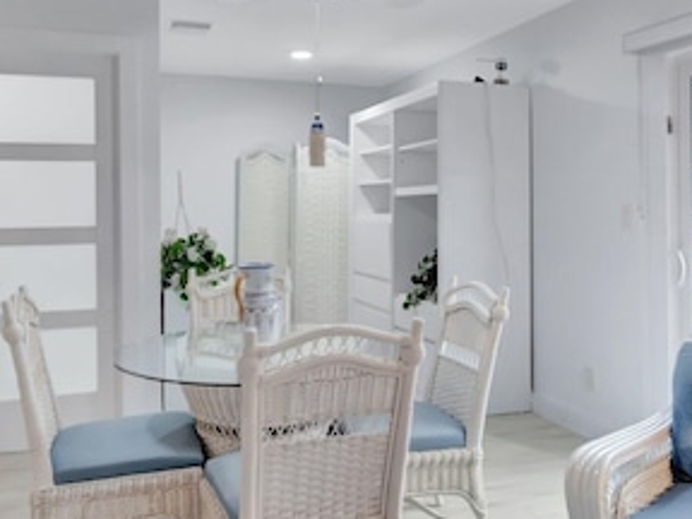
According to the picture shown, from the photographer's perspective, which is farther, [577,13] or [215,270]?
[215,270]

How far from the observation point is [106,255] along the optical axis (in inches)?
148

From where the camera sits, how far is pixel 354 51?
16.2 feet

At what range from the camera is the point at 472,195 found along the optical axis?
4.13 meters

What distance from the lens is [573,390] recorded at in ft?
12.8

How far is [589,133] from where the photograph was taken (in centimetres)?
368

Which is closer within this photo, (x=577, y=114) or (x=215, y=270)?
(x=577, y=114)

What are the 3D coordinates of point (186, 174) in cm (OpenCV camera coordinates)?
(-126, -69, 580)

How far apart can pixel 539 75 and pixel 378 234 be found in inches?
60.3

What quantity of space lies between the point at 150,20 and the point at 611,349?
9.40 ft

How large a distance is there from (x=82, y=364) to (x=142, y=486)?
175 cm

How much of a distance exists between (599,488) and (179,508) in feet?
4.06

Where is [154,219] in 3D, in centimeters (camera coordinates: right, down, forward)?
(-97, -21, 375)

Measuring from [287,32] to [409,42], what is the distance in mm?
827

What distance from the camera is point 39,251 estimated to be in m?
3.66

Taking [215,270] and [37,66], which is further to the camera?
[215,270]

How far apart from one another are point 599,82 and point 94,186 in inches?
103

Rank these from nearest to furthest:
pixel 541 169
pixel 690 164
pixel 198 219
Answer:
pixel 690 164 < pixel 541 169 < pixel 198 219

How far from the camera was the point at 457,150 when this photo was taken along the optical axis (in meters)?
4.11

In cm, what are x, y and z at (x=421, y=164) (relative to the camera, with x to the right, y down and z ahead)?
(51, -64, 476)

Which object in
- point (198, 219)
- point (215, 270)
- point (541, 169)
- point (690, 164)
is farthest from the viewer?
point (198, 219)

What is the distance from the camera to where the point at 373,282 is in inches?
199

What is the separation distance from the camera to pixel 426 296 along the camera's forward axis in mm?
4475
